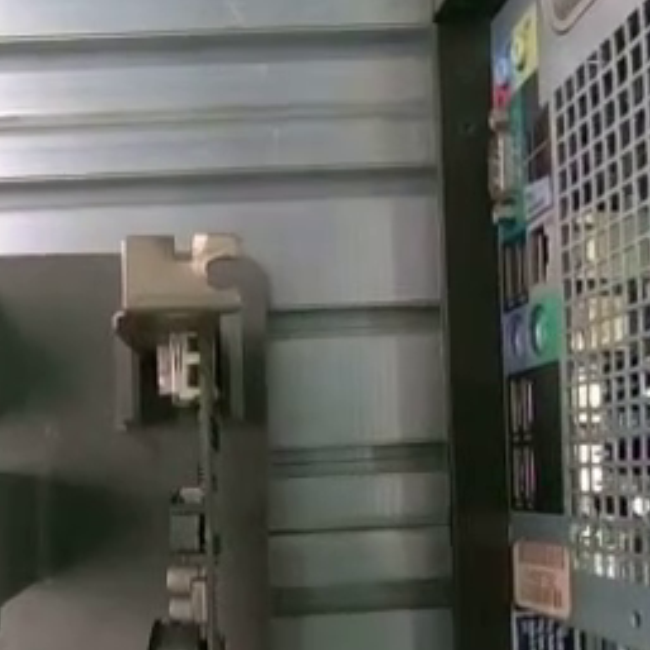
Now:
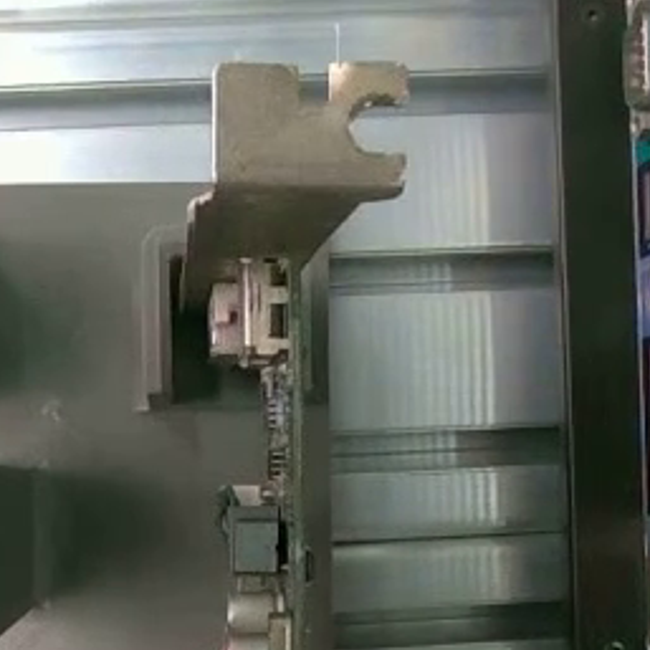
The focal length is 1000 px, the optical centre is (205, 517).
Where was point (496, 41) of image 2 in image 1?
[400, 140]
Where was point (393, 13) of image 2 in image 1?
[318, 119]
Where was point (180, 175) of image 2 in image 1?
hidden
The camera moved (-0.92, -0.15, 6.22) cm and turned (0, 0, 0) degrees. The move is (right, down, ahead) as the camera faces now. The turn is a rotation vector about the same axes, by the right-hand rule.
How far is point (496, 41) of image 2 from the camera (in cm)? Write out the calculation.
Same point in image 1: (400, 140)
Lens distortion: small
Corrected for the turn = (400, 140) rotated by (0, 0, 0) degrees = (400, 140)
Parallax in y = 140 − 41 = 99 px
Pixels from centre = 140 − 517 = -377 px
Depth = (focal length × move down − pixels from centre × move ahead) / parallax = (1000 × (-0.15) − (-377) × 6.22) / 99 = (-150 − (-2344.94)) / 99 = 2194.94 / 99 = 22.2 cm
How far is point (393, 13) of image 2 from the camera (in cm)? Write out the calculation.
Same point in image 1: (318, 119)
Lens distortion: small
Corrected for the turn = (318, 119) rotated by (0, 0, 0) degrees = (318, 119)
Parallax in y = 119 − 13 = 106 px
Pixels from centre = 119 − 517 = -398 px
Depth = (focal length × move down − pixels from centre × move ahead) / parallax = (1000 × (-0.15) − (-398) × 6.22) / 106 = (-150 − (-2475.56)) / 106 = 2325.56 / 106 = 21.9 cm
